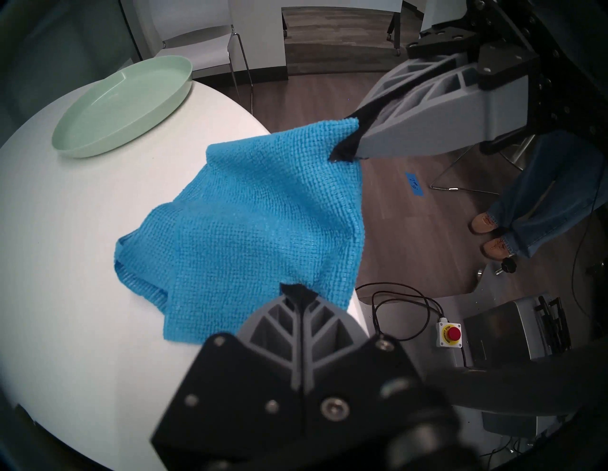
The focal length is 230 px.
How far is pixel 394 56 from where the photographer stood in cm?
188.5

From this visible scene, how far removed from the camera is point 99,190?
0.170 metres

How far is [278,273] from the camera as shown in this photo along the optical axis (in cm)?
12.4

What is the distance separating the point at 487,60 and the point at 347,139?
6.6 cm

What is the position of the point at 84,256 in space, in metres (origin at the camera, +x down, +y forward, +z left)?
(0.016, 0.140, 0.155)

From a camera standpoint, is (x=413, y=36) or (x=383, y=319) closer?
(x=383, y=319)

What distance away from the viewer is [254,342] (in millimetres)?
78

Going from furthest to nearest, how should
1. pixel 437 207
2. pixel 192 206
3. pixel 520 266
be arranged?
pixel 437 207, pixel 520 266, pixel 192 206

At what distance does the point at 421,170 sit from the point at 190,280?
1.313 metres

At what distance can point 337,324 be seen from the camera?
0.088 meters

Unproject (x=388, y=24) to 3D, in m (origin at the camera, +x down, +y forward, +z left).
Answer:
(-2.659, 2.446, -1.091)

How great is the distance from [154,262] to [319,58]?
2350 mm

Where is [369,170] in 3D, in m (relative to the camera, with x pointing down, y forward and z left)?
(-0.329, 1.179, -0.347)

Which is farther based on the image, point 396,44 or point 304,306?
point 396,44

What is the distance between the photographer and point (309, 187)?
115mm

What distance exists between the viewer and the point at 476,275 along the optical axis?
86.3 centimetres

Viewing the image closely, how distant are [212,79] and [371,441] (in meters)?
2.115

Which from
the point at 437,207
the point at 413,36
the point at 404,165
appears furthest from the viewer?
the point at 413,36

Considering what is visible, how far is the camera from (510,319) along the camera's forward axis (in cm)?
49.8

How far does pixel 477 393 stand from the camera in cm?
38.7

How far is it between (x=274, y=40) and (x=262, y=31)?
0.382ft

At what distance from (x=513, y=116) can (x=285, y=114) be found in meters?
1.580

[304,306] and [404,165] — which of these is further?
[404,165]
